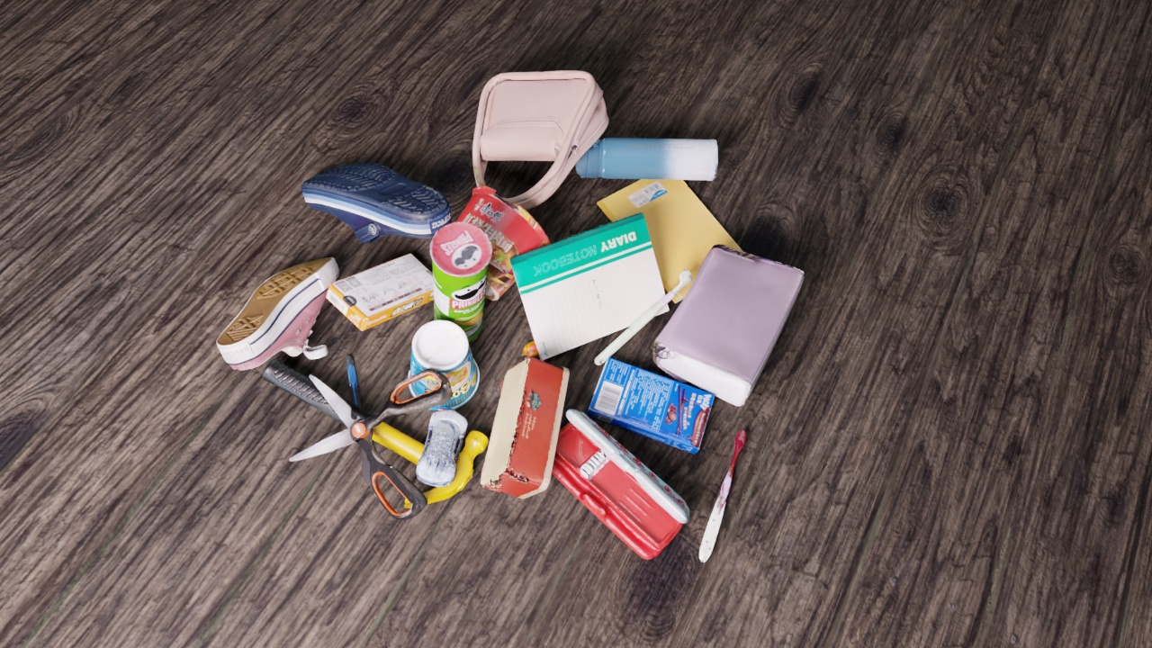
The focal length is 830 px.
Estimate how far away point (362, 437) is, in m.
1.044
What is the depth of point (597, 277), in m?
1.148
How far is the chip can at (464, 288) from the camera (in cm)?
105.9
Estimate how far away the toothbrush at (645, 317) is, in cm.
117.2
